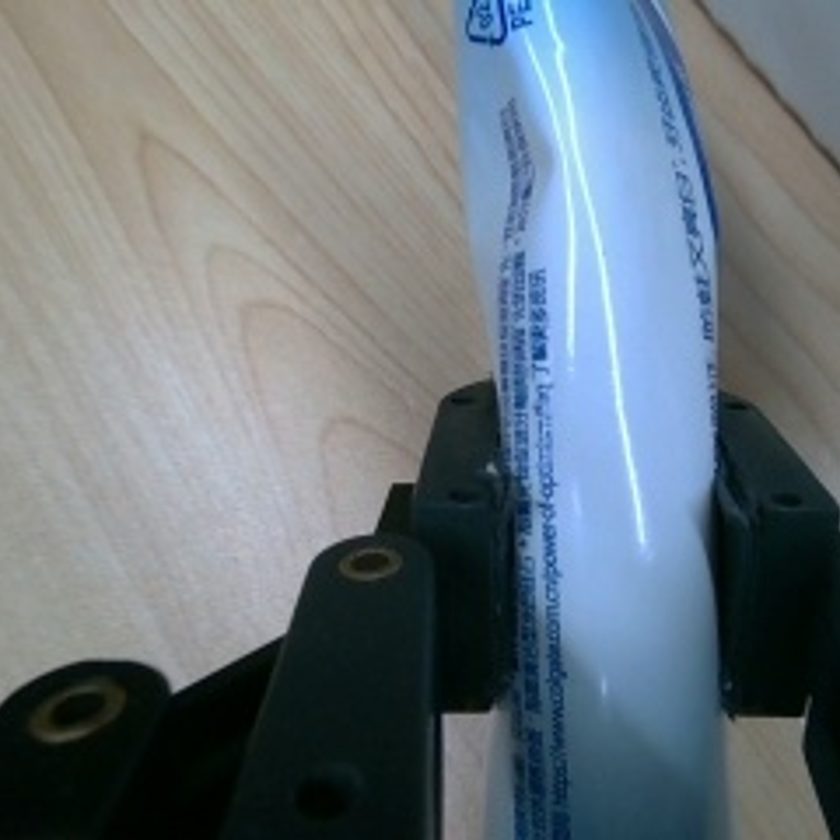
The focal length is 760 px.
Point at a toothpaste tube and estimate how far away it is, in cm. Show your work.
Position in the image: (589, 215)
Edges: (503, 422), (717, 414)
Size in pixels = sqrt((717 - 503)**2 + (422 - 414)**2) = 214 px
Actual size ~ 2.3 cm
Depth = focal length * actual size / size in pixels = 760 * 2.3 / 214 = 8.2 cm
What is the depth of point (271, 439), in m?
0.144
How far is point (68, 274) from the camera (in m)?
0.152
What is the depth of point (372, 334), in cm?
14.8
